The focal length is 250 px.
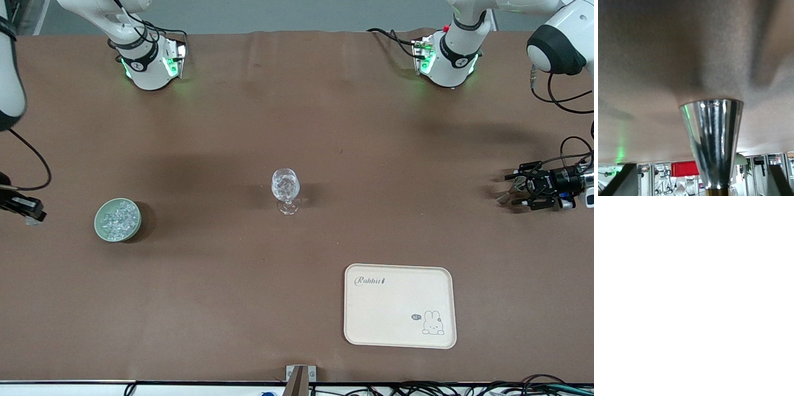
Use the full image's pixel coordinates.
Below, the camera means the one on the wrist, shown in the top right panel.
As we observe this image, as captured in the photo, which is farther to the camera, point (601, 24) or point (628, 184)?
point (628, 184)

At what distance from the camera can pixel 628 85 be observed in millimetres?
107

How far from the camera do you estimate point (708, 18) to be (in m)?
0.061

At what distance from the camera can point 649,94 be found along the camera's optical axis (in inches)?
4.83

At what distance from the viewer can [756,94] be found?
13.4 centimetres

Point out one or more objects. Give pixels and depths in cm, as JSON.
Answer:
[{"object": "silver cone-shaped measuring cup", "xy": [712, 130], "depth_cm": 14.1}]

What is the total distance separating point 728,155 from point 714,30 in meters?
0.094

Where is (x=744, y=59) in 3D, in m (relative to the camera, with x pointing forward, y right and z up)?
(0.086, 0.017, 0.013)

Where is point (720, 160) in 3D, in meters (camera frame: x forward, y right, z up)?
(0.142, 0.014, -0.035)

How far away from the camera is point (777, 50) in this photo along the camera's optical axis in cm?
8.1

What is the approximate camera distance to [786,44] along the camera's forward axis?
0.250 feet

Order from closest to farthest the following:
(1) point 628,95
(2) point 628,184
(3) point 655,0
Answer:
(3) point 655,0 < (1) point 628,95 < (2) point 628,184

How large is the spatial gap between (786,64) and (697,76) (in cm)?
3.5

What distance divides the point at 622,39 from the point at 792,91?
0.326 ft

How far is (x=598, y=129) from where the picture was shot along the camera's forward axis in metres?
0.216

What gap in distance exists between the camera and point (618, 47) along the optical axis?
0.073 metres

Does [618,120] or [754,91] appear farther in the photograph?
[618,120]

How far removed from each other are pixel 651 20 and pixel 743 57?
36mm
